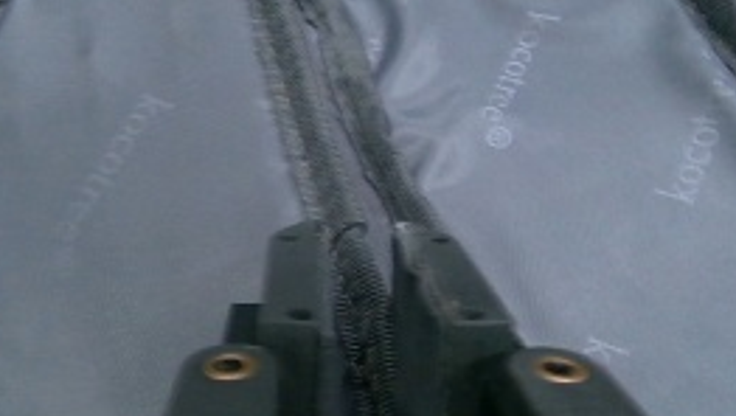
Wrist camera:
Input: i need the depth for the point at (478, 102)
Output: Maybe 20.2 cm.
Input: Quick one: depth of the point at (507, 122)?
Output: Maybe 19.8 cm.
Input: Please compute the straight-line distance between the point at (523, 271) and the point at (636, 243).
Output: The distance is about 3.3 cm.
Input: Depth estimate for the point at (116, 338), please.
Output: Close to 14.1 cm.
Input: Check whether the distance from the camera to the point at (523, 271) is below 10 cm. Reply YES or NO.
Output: NO.
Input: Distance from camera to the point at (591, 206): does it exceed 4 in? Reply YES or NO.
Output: YES.
